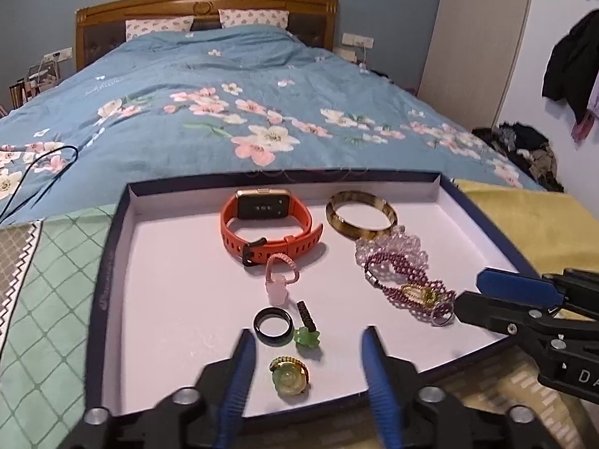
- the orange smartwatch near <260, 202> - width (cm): 6.8
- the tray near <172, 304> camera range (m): 0.176
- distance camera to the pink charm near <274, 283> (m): 0.189
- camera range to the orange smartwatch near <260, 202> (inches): 9.2
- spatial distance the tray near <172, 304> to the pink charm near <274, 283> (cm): 6.4
